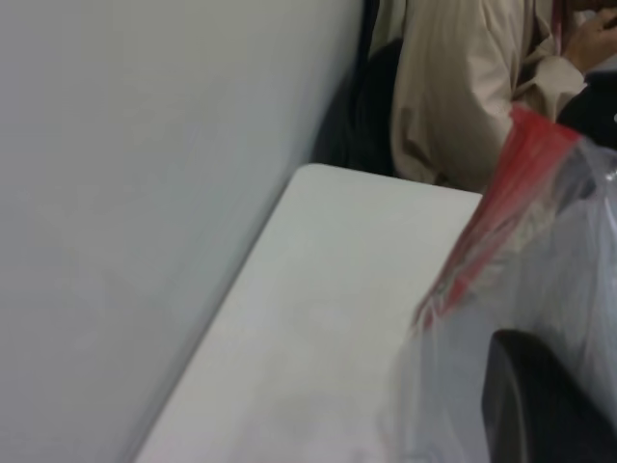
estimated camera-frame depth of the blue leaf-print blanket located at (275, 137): not in frame
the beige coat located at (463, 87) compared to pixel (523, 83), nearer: the beige coat located at (463, 87)
